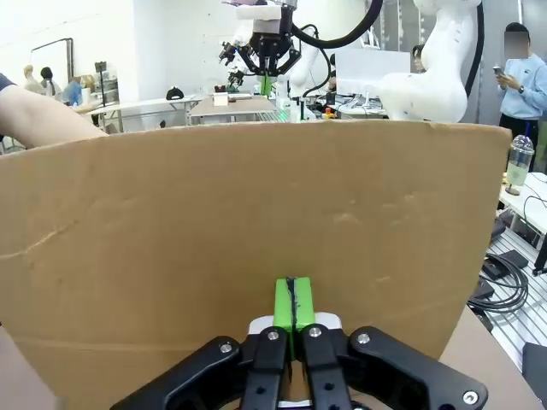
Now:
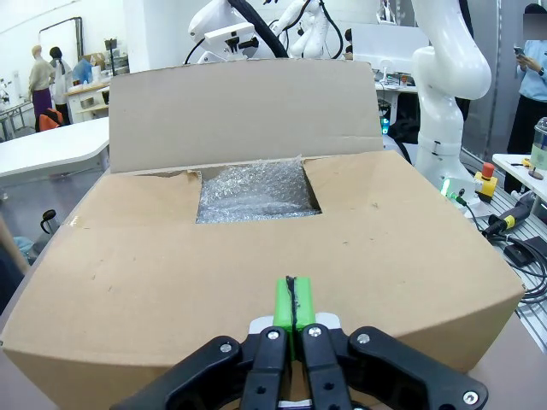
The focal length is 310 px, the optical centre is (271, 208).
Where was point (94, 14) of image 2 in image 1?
[86, 36]
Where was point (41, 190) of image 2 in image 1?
hidden
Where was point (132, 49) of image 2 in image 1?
[122, 74]
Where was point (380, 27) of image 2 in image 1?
[364, 52]
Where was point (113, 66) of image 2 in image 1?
[102, 89]
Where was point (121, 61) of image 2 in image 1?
[111, 84]
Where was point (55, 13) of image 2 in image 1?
[47, 33]
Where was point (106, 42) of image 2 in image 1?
[96, 64]
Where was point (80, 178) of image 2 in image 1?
hidden
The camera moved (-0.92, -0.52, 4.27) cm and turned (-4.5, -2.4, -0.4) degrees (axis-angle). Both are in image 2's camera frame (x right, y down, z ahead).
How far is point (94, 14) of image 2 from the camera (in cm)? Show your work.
Same point in image 1: (86, 36)
Lens distortion: too large to triangulate
Depth ≈ 358.7 cm
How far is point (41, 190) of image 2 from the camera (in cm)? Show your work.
Same point in image 1: hidden, so can't triangulate
Depth ≈ 269.7 cm
